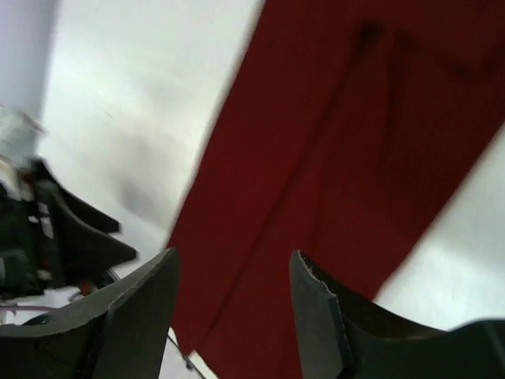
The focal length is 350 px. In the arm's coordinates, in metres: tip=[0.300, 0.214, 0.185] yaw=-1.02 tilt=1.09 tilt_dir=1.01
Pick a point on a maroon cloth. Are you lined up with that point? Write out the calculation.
Maroon cloth: pixel (364, 106)
Spot straight below the gripper: (370, 247)
Gap right in the image ~ -0.002 m
Gap up in the image ~ 0.108 m
Image right, in the arm's axes = (cos(yaw), sin(yaw)) = (cos(-1.02), sin(-1.02)) = (0.523, -0.852)
Image up, in the arm's axes = (-sin(yaw), cos(yaw)) = (0.852, 0.523)
Move = gap right * image right + gap up * image up = -0.002 * (0.523, -0.852) + 0.108 * (0.852, 0.523) = (0.091, 0.058) m
New position = tip + move = (0.300, 0.214) + (0.091, 0.058) = (0.391, 0.272) m
Distance to move = sqrt(0.091**2 + 0.058**2) = 0.108 m
Lined up (within 0.02 m)? 0.108 >= 0.02, so no
